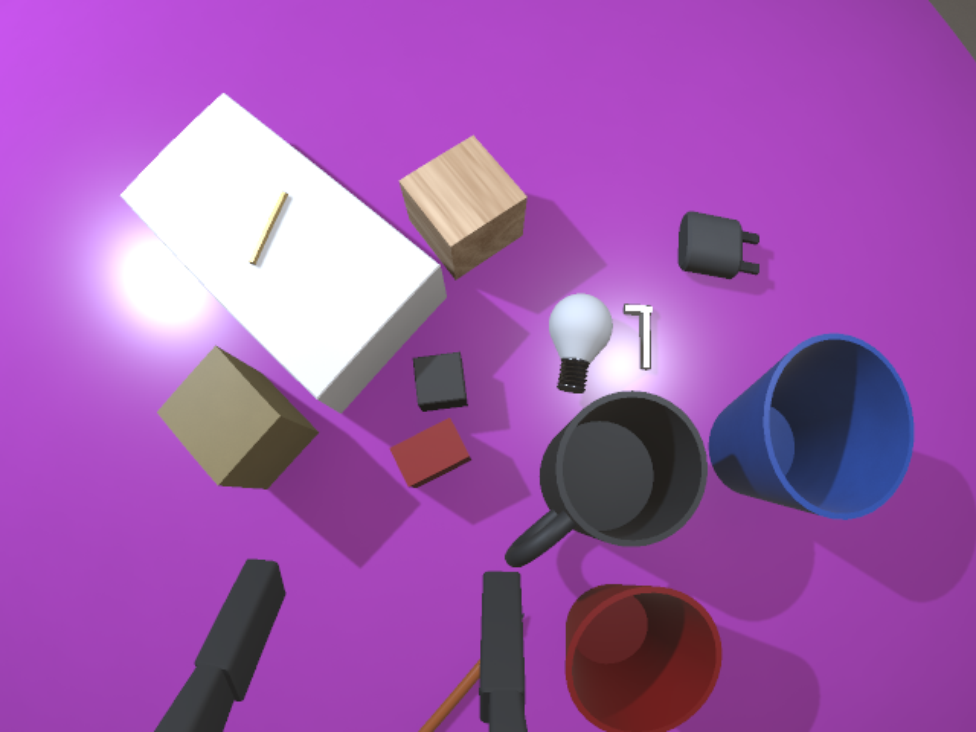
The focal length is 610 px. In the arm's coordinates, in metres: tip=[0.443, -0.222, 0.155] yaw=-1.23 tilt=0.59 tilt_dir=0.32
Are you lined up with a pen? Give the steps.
Pen: pixel (453, 699)
Spot straight below the gripper: (453, 527)
Error right in the image ≈ 0.000 m
Error up in the image ≈ -0.103 m
Image right, in the arm's axes = (cos(yaw), sin(yaw)) = (cos(-1.23), sin(-1.23)) = (0.334, -0.942)
Image up, in the arm's axes = (-sin(yaw), cos(yaw)) = (0.942, 0.334)
Move = error right · image right + error up · image up = 0.000 · (0.334, -0.942) + (-0.103) · (0.942, 0.334) = (-0.097, -0.034) m
Target = tip + move = (0.443, -0.222) + (-0.097, -0.034) = (0.346, -0.256) m
Length of the move = √((-0.097)² + (-0.034)²) = 0.103 m
Lined up (within 0.02 m)? 0.103 ≥ 0.02, so no
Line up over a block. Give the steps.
Block: pixel (430, 453)
Spot straight below the gripper: (453, 527)
Error right in the image ≈ -0.010 m
Error up in the image ≈ 0.041 m
Image right, in the arm's axes = (cos(yaw), sin(yaw)) = (cos(-1.23), sin(-1.23)) = (0.334, -0.942)
Image up, in the arm's axes = (-sin(yaw), cos(yaw)) = (0.942, 0.334)
Move = error right · image right + error up · image up = -0.010 · (0.334, -0.942) + 0.041 · (0.942, 0.334) = (0.035, 0.023) m
Target = tip + move = (0.443, -0.222) + (0.035, 0.023) = (0.478, -0.199) m
Length of the move = √(0.035² + 0.023²) = 0.042 m
Lined up already (within 0.02 m)? 0.042 ≥ 0.02, so no
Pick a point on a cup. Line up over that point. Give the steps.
Cup: pixel (639, 658)
Spot straight below the gripper: (453, 527)
Error right in the image ≈ 0.107 m
Error up in the image ≈ -0.078 m
Image right, in the arm's axes = (cos(yaw), sin(yaw)) = (cos(-1.23), sin(-1.23)) = (0.334, -0.942)
Image up, in the arm's axes = (-sin(yaw), cos(yaw)) = (0.942, 0.334)
Move = error right · image right + error up · image up = 0.107 · (0.334, -0.942) + (-0.078) · (0.942, 0.334) = (-0.038, -0.127) m
Target = tip + move = (0.443, -0.222) + (-0.038, -0.127) = (0.405, -0.349) m
Length of the move = √((-0.038)² + (-0.127)²) = 0.133 m
Lined up already (within 0.02 m)? 0.133 ≥ 0.02, so no
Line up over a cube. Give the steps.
Cube: pixel (439, 382)
Spot straight below the gripper: (453, 527)
Error right in the image ≈ -0.007 m
Error up in the image ≈ 0.081 m
Image right, in the arm's axes = (cos(yaw), sin(yaw)) = (cos(-1.23), sin(-1.23)) = (0.334, -0.942)
Image up, in the arm's axes = (-sin(yaw), cos(yaw)) = (0.942, 0.334)
Move = error right · image right + error up · image up = -0.007 · (0.334, -0.942) + 0.081 · (0.942, 0.334) = (0.074, 0.034) m
Target = tip + move = (0.443, -0.222) + (0.074, 0.034) = (0.517, -0.188) m
Length of the move = √(0.074² + 0.034²) = 0.081 m
Lined up already (within 0.02 m)? 0.081 ≥ 0.02, so no
